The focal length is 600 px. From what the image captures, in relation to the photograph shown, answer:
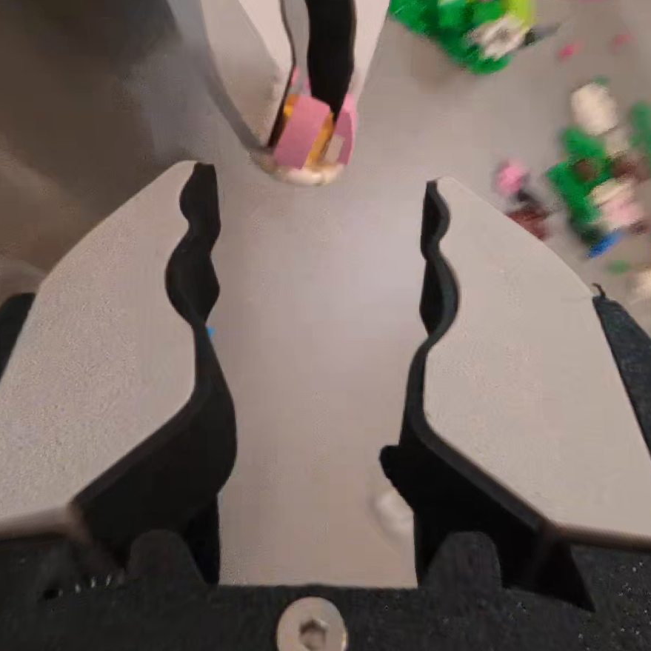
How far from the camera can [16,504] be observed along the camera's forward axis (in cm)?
6.6

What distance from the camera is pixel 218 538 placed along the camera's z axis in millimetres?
162

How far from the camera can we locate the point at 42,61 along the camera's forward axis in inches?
6.33

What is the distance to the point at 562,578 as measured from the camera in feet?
0.220

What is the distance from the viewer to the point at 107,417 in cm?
7.4

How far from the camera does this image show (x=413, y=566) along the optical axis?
19.2cm

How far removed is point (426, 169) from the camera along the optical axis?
0.239 metres
